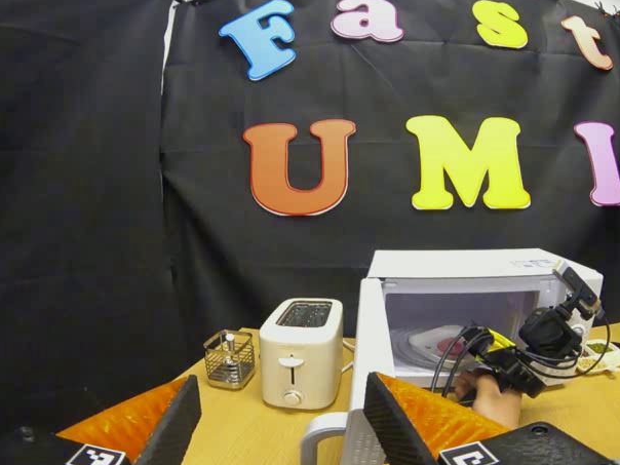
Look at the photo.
[INFO] pixel 215,235 rearward offset from pixel 321,301: 0.314 metres.
[INFO] pixel 147,94 to pixel 71,171 depth separation: 0.201 metres.
[INFO] estimated depth of pixel 258,160: 0.900 metres.
